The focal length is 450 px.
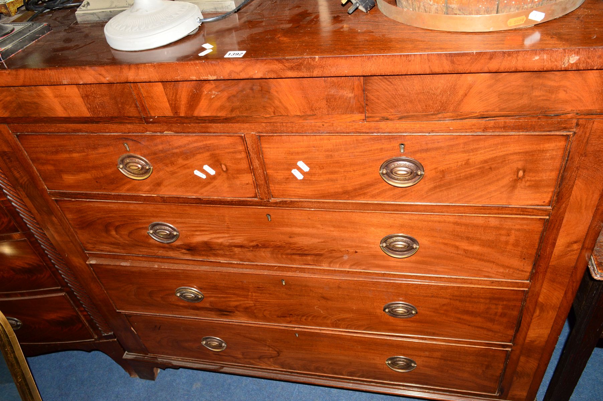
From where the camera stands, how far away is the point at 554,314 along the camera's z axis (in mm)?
1001

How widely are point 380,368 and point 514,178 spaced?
0.68 m

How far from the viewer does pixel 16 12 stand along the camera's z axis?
1152 mm

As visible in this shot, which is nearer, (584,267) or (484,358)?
(584,267)

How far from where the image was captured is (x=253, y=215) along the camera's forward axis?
3.29ft

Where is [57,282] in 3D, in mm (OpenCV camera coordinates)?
(-679, 228, 1261)

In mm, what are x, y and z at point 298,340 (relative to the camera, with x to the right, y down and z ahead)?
(-8, 384, 1241)

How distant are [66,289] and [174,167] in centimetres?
60

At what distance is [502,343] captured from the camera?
3.55 ft

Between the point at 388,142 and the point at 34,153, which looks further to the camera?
the point at 34,153

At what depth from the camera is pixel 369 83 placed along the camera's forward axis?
766 mm

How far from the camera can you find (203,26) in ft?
3.11

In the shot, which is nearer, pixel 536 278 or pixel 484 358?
pixel 536 278

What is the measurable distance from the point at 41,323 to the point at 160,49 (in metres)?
0.98

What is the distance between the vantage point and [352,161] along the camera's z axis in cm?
86

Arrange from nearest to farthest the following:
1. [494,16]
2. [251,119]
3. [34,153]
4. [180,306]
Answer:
[494,16] < [251,119] < [34,153] < [180,306]

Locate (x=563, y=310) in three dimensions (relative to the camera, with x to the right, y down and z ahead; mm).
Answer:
(569, 239, 987)

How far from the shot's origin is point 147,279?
1.19 meters

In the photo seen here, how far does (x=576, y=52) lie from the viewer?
66 centimetres

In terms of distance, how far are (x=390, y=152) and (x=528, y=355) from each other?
0.65m

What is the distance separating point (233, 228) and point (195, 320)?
38 centimetres

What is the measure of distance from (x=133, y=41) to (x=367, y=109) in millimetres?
455

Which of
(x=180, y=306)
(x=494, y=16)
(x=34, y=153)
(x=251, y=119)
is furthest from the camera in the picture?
(x=180, y=306)
